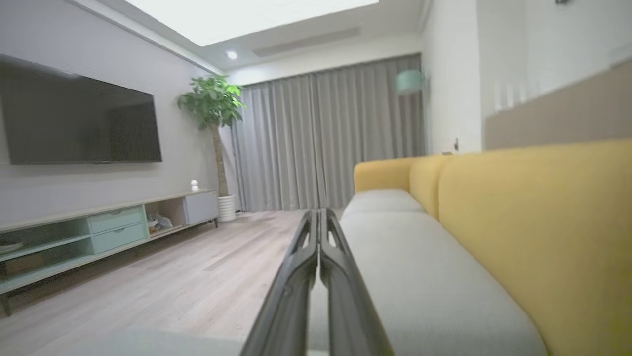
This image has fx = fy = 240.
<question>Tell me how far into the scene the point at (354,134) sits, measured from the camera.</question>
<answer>roughly 3.5 meters</answer>
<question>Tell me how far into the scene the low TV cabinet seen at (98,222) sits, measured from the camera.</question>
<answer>roughly 1.8 meters</answer>
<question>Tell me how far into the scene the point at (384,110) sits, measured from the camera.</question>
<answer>roughly 3.4 meters</answer>
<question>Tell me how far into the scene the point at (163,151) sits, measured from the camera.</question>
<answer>roughly 2.7 meters</answer>
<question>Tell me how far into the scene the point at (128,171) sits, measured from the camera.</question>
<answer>roughly 2.3 meters</answer>
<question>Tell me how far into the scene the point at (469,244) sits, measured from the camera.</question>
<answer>roughly 0.9 meters</answer>
